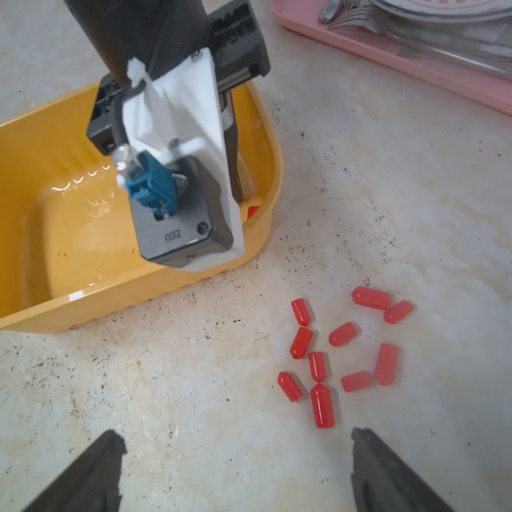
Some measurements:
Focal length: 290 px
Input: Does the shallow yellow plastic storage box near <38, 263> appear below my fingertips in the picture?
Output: no
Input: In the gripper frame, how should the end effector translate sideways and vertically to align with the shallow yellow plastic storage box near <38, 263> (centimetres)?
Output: 18.2 to the left; 2.3 down
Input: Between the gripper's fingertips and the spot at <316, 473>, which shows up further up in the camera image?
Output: the gripper's fingertips
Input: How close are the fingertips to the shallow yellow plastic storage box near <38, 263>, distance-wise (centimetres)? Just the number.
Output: 24.9
